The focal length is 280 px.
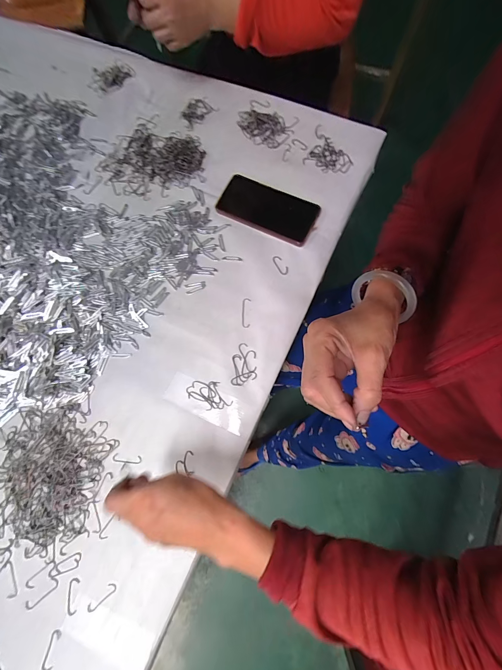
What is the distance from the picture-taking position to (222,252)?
0.473m

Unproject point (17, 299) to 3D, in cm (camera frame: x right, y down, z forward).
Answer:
(-37.6, -5.8, 45.8)

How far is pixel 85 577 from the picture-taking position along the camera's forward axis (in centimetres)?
38.0

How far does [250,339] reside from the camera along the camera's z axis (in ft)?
1.436

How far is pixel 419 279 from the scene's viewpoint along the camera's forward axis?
0.919 feet

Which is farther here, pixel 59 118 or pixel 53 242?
pixel 59 118

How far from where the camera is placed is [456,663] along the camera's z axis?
0.202 meters

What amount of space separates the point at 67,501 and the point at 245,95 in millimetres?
731

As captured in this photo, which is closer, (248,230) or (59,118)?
(248,230)

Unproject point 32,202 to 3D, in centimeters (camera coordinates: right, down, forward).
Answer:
(-38.3, -23.2, 49.9)

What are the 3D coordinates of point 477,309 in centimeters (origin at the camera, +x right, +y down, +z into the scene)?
(18.8, -2.1, 23.7)

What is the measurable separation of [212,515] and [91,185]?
0.558 metres

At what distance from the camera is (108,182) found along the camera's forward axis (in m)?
0.506

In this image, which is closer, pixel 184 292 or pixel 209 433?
pixel 209 433

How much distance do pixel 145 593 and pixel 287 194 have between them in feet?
2.026

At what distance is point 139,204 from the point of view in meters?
0.498

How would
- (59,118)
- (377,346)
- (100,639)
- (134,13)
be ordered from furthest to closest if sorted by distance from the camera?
(59,118) > (134,13) > (100,639) > (377,346)

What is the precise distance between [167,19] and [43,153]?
307 millimetres

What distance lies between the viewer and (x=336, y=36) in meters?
0.453

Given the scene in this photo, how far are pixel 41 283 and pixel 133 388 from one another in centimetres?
24.0

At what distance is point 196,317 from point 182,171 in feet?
0.865

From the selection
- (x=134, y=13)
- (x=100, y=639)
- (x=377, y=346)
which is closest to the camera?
(x=377, y=346)

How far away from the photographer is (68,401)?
42.9cm
